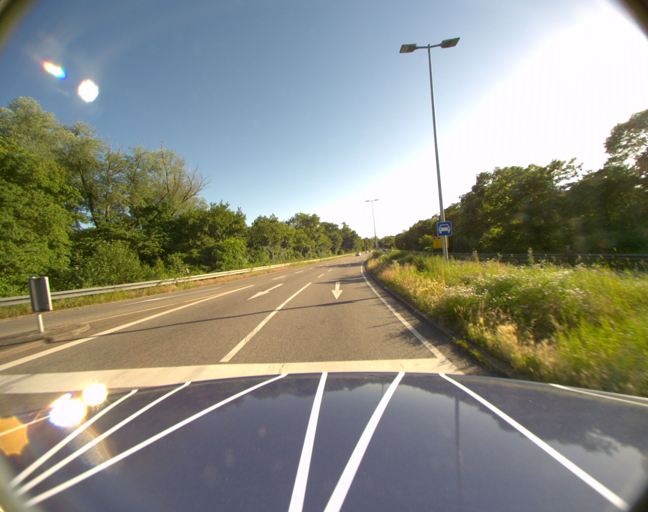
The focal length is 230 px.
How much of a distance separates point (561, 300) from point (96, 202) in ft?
115

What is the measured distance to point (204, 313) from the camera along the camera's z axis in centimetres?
716

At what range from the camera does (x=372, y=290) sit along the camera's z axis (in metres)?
10.3

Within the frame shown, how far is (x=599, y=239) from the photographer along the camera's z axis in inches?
595

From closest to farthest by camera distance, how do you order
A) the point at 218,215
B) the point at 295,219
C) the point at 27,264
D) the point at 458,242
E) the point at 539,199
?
1. the point at 27,264
2. the point at 539,199
3. the point at 218,215
4. the point at 458,242
5. the point at 295,219

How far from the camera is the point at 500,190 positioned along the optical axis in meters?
22.1

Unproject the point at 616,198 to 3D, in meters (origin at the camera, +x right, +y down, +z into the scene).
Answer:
(42.40, -8.70, 33.11)

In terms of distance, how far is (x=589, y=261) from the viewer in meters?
14.3

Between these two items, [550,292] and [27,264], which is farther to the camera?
[27,264]

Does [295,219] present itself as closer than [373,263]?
No

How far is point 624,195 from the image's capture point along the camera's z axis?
34.2 m

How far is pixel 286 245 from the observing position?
43.1 m

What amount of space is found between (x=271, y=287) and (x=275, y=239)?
948 inches

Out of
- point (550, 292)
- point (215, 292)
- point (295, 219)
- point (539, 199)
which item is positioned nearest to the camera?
point (550, 292)

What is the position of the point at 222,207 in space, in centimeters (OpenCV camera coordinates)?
(-1366, -672, 3015)

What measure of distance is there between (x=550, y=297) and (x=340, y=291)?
712 cm

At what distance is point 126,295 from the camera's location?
11439 mm

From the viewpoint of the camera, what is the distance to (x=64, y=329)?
632 centimetres

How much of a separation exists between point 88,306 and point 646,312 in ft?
56.3

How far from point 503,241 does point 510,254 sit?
5.97 m

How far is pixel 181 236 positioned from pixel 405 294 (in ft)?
99.4

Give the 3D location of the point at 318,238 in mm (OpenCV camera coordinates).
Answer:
(-1872, -5991, 66670)
